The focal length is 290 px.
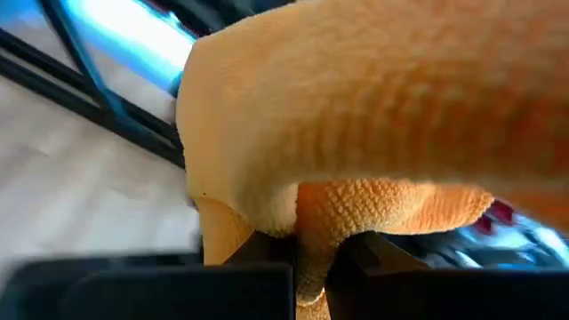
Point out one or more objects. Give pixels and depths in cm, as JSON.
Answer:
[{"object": "cloth", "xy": [373, 116], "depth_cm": 5.8}]

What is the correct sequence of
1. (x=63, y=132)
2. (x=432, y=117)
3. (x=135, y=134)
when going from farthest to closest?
1. (x=135, y=134)
2. (x=63, y=132)
3. (x=432, y=117)

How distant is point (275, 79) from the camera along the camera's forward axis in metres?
0.07

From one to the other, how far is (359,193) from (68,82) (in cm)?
58.1

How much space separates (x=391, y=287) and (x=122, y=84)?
670 millimetres

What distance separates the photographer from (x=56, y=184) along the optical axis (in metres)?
0.39

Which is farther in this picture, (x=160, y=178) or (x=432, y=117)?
(x=160, y=178)

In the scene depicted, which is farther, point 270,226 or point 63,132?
point 63,132

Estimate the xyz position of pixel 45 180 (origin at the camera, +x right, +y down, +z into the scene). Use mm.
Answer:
(-324, 25, 385)

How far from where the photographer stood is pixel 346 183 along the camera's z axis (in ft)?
0.23

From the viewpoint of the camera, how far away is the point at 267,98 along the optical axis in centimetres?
6.9

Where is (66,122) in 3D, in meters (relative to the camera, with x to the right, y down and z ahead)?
(-0.350, -0.062, 0.455)

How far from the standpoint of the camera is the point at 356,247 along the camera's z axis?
67 mm

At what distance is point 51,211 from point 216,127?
408 millimetres

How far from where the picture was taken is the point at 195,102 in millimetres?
91

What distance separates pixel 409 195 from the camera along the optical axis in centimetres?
8.0

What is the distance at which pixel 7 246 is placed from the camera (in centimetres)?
31.8

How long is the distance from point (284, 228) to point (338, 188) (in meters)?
0.02
